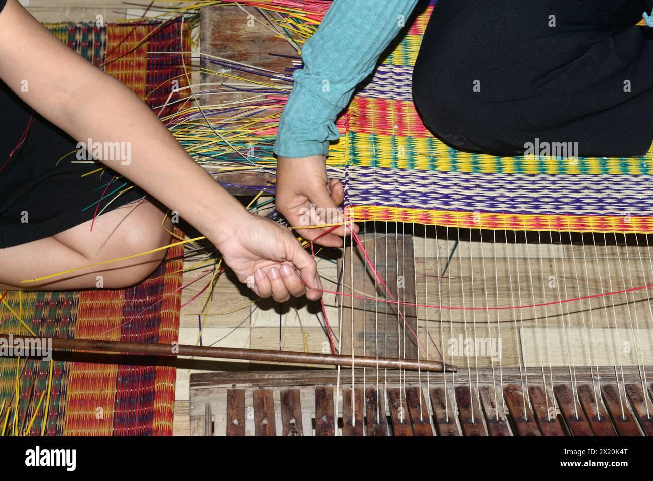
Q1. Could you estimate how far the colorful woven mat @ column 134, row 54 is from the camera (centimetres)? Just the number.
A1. 98.1

